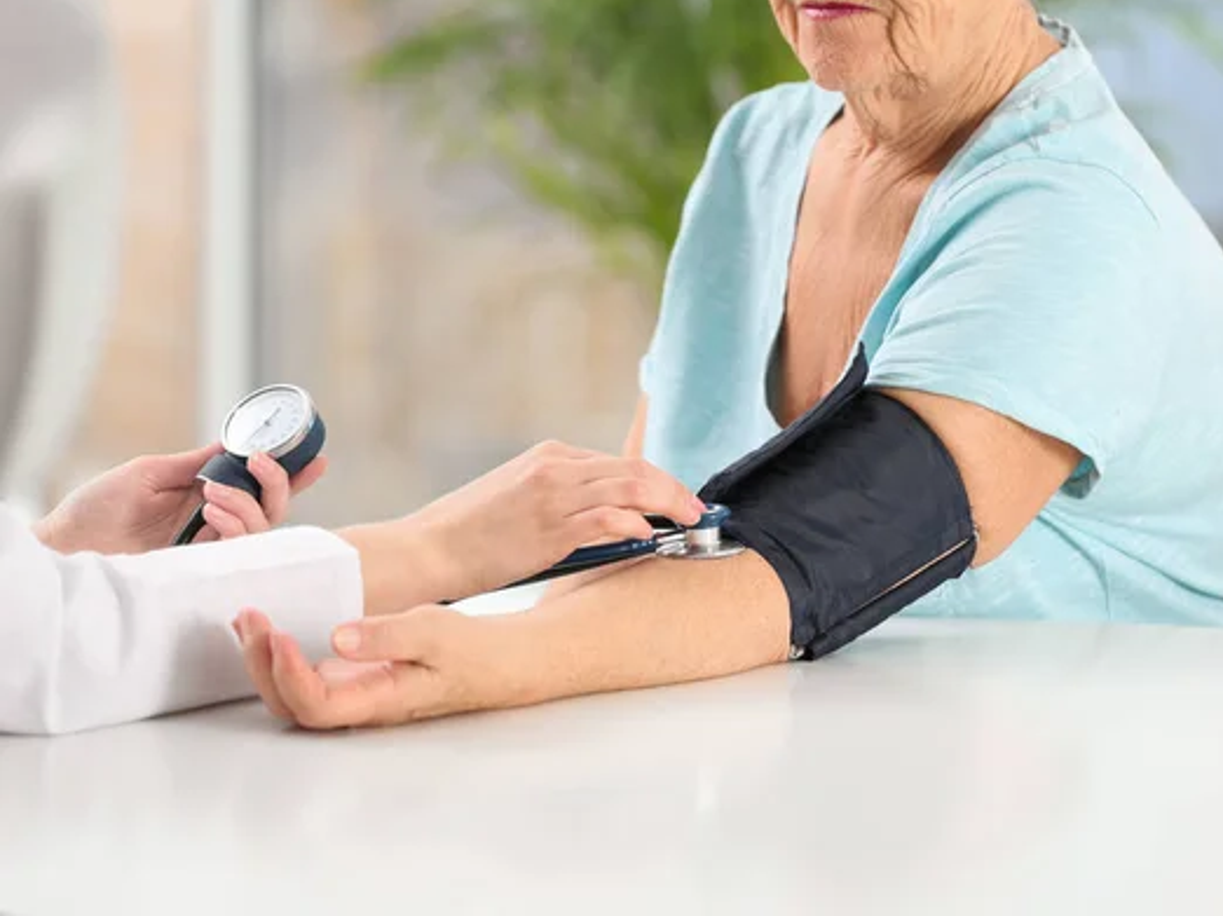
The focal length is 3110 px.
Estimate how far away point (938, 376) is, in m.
1.784
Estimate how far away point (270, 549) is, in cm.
161.2
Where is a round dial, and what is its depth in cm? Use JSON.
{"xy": [268, 422], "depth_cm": 180.1}
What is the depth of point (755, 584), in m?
1.679
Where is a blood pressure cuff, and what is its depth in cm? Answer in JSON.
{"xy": [851, 514], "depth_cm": 171.4}
